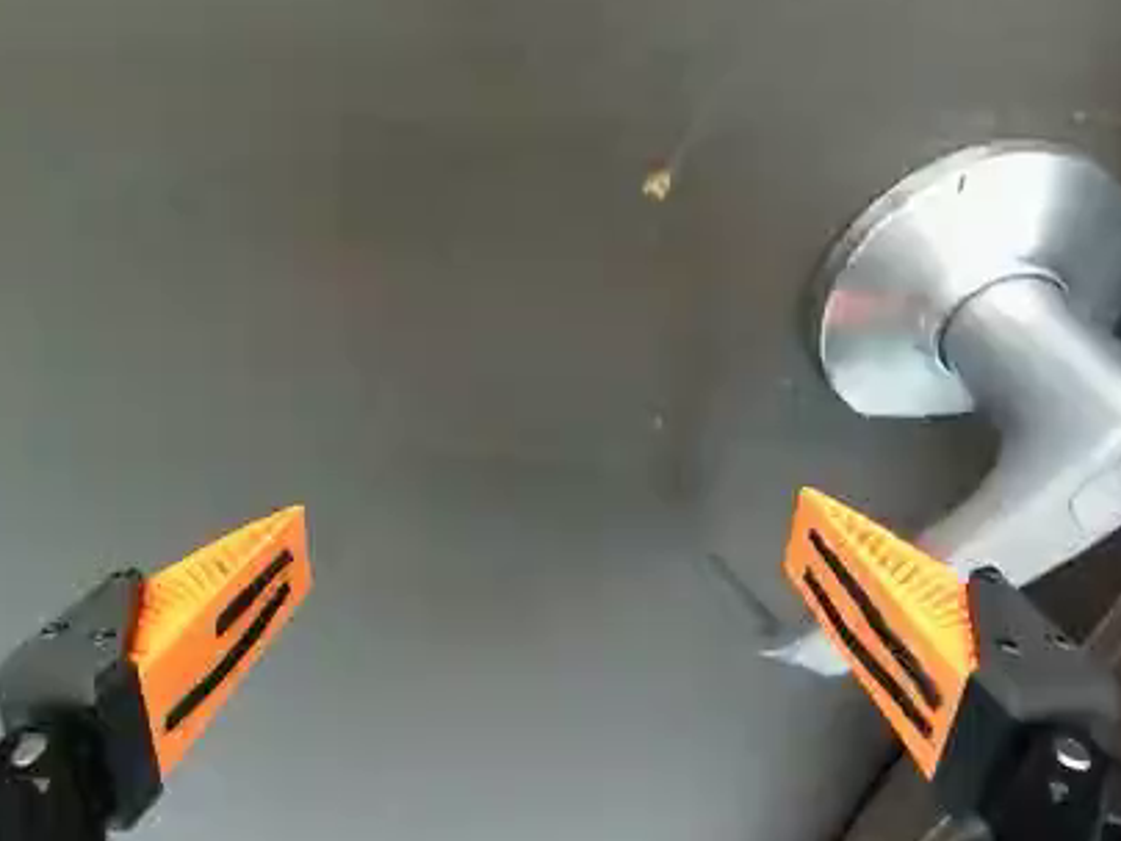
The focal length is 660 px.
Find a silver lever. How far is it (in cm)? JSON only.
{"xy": [978, 286], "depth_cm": 16.6}
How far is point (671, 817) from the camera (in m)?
0.360
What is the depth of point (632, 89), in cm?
15.3
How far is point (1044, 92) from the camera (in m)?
0.154
